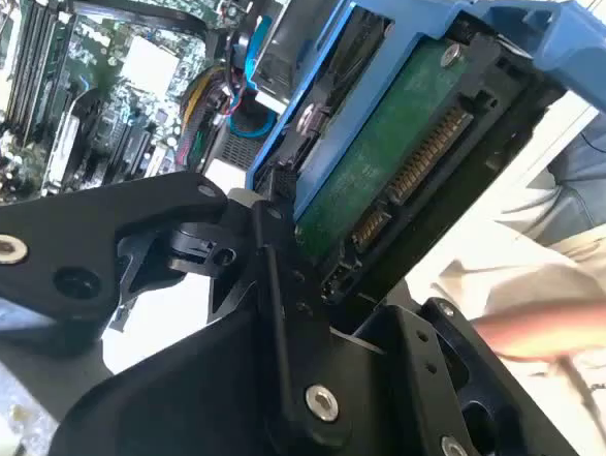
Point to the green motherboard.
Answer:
[101, 78]

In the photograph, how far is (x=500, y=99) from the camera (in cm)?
8.3

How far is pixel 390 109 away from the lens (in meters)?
0.110

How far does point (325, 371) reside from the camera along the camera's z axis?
0.230 ft

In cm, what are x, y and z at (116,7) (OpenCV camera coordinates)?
(-10.9, -12.8, 23.1)

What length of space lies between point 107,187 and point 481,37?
0.086m

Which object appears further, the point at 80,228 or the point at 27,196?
the point at 27,196

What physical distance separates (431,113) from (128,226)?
7.1 cm

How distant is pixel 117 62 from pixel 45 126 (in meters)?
0.102

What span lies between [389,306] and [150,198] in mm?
64

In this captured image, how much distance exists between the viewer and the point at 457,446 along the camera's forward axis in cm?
7.0

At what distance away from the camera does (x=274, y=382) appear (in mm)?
66

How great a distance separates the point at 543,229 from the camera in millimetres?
716

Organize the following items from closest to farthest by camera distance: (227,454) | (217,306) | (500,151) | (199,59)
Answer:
(227,454) → (500,151) → (217,306) → (199,59)

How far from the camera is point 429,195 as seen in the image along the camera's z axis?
9.3 centimetres

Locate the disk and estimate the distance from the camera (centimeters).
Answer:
(379, 171), 10.4 centimeters

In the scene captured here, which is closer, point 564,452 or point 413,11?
point 564,452

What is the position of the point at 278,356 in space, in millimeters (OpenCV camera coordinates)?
(-4, 21, 68)

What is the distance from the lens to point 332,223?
11.5 cm
